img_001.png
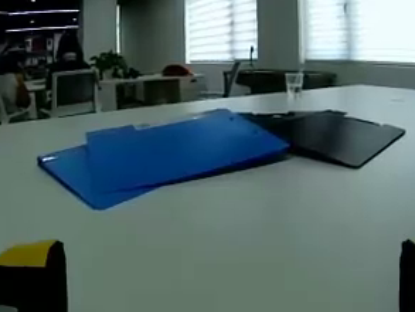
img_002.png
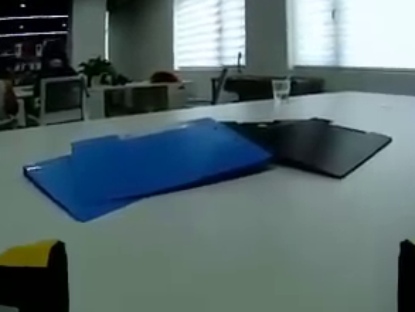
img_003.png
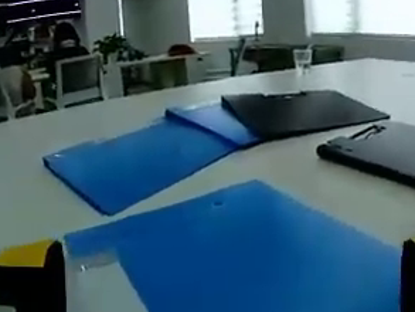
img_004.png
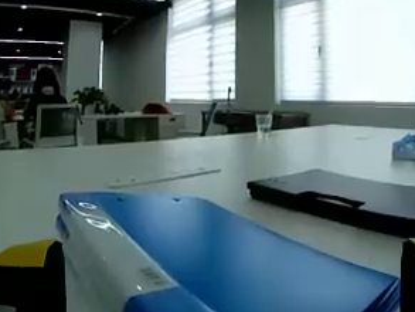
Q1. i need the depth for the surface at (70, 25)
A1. It's 5761 millimeters away.

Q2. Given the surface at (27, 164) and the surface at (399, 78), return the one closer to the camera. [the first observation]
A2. Going with the surface at (27, 164).

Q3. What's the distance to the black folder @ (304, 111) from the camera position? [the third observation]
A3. 625 millimeters or so.

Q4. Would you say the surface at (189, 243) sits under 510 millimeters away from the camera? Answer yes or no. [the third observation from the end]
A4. yes

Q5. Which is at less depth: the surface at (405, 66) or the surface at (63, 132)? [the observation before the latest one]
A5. Pretty sure it's the surface at (63, 132).

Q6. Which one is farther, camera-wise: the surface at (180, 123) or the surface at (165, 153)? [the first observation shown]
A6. I think the surface at (180, 123).

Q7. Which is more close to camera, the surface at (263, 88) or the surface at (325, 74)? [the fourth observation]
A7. Going with the surface at (325, 74).

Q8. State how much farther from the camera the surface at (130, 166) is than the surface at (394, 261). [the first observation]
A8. The surface at (130, 166) sits 246 millimeters further back.

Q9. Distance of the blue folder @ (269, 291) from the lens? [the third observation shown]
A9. The depth is 213 millimeters.

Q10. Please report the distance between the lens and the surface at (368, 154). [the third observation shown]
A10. The depth is 385 millimeters.

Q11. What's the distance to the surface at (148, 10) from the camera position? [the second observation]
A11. 6294 millimeters.

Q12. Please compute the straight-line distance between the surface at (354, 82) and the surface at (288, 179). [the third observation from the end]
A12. About 2540 millimeters, straight-line.

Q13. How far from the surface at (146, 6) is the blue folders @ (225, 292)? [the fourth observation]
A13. Around 6510 millimeters.

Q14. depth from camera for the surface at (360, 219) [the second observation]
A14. Estimated at 329 millimeters.

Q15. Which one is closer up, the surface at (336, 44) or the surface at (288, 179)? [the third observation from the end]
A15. The surface at (288, 179), it seems.

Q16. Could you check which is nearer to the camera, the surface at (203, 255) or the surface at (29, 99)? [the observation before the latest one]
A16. The closer one is the surface at (203, 255).

